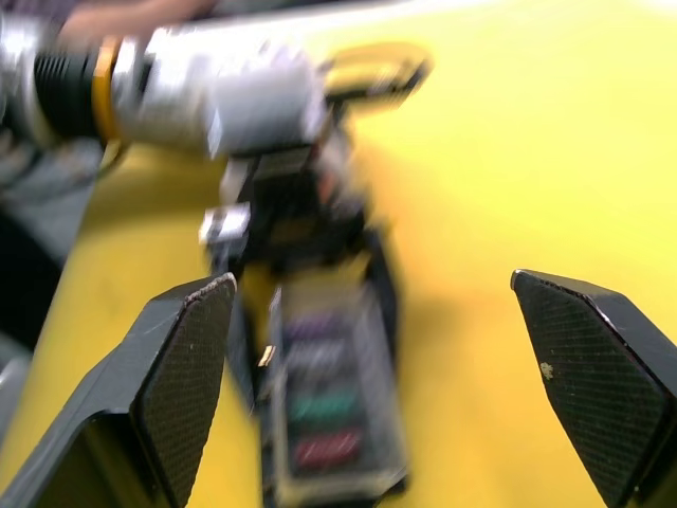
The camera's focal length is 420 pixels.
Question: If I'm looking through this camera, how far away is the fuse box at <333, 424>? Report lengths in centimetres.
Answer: 13.5 cm

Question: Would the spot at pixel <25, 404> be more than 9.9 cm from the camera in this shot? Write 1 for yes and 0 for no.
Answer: 1

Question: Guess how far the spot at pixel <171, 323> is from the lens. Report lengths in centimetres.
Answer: 7.0 cm

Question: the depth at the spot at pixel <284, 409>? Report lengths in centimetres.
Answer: 14.0 cm

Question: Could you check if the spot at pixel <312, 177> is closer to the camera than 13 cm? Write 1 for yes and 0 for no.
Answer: 0

